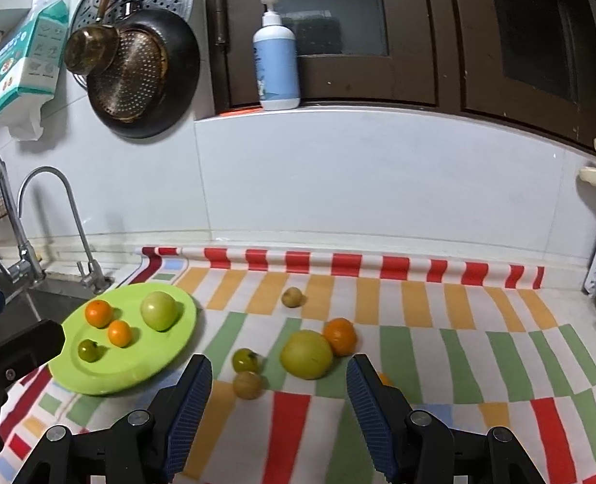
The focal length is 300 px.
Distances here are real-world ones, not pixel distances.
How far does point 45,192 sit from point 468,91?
0.894 meters

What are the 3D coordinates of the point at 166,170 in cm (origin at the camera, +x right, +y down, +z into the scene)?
(-21.8, -12.5, 45.6)

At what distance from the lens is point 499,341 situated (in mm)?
297

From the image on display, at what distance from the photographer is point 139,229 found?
51.7cm

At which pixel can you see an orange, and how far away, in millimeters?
[341, 335], 289 millimeters

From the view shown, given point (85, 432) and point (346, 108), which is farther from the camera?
point (346, 108)

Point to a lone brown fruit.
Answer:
(292, 297)

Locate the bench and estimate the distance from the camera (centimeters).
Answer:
[420,334], 32.5 centimeters

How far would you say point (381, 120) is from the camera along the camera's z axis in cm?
37.2

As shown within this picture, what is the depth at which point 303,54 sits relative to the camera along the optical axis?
0.414 meters

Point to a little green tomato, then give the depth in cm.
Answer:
[88,350], 27.3 cm

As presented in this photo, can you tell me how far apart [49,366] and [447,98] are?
676 mm

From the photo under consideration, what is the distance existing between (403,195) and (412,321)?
178 millimetres

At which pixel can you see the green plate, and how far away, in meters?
(91, 378), 0.250 meters

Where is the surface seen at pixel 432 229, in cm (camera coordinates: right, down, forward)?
(20.4, -2.4, 42.0)

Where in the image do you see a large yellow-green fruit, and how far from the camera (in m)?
(306,354), 0.260 m

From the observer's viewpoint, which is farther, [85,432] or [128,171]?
[128,171]

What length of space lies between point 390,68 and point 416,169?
0.171 metres

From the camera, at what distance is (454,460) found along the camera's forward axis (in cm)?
5.0

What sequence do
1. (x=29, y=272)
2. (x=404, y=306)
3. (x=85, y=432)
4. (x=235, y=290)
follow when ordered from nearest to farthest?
(x=85, y=432)
(x=404, y=306)
(x=235, y=290)
(x=29, y=272)

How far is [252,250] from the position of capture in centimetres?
46.1

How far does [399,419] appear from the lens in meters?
0.071

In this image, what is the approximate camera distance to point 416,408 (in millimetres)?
232
